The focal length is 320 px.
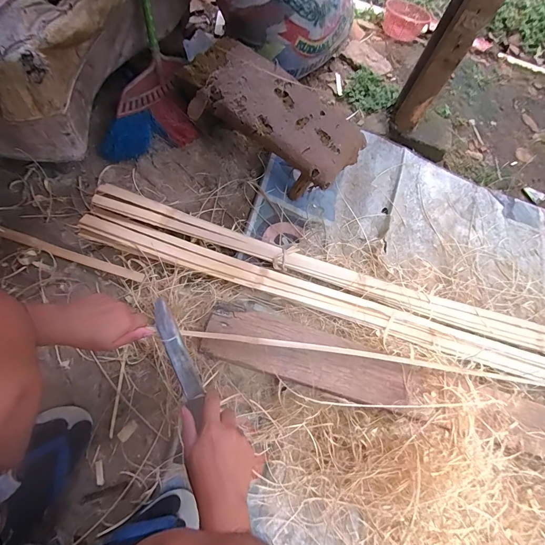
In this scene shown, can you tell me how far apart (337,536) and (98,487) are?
0.445 metres

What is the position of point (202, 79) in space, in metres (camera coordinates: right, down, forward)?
(-0.149, -0.414, 0.675)

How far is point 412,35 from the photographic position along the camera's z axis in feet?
4.028

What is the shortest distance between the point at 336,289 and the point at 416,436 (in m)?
0.345

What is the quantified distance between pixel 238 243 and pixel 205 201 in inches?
5.43

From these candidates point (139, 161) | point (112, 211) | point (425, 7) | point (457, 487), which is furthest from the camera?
point (425, 7)

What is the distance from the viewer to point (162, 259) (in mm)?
698

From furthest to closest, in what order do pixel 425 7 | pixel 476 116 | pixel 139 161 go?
pixel 425 7
pixel 476 116
pixel 139 161

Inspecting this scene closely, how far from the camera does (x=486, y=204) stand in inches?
38.63

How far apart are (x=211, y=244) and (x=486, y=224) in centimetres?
82.8

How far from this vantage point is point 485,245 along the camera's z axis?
0.936 metres

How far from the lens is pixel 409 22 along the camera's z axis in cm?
118.7

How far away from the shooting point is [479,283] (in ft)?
2.870

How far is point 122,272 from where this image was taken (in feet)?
2.273

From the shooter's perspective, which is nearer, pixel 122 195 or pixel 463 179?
pixel 122 195

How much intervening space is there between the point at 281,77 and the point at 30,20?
1.522 feet

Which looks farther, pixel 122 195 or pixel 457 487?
pixel 122 195

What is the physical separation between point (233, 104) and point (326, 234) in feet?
1.254

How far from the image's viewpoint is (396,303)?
783 millimetres

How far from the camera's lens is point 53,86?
1.755 ft

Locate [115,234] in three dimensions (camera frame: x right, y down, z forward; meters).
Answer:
(-0.341, -0.083, 0.685)

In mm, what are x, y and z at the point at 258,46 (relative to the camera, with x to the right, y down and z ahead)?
(-37, -576, 805)

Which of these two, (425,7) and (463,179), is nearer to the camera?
(463,179)
